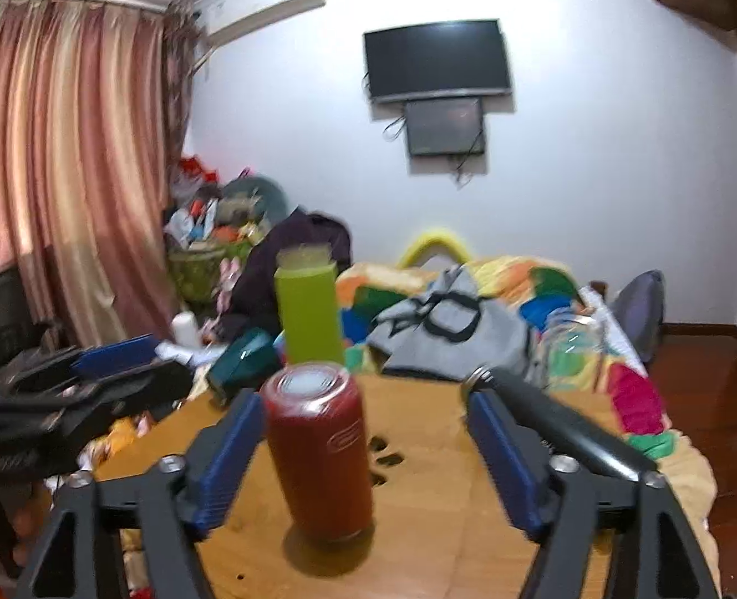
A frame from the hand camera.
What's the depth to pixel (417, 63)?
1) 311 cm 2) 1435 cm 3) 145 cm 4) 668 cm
3
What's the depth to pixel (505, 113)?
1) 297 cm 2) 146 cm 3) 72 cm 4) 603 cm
2
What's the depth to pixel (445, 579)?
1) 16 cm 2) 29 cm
1
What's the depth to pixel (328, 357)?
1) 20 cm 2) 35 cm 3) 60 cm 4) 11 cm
2
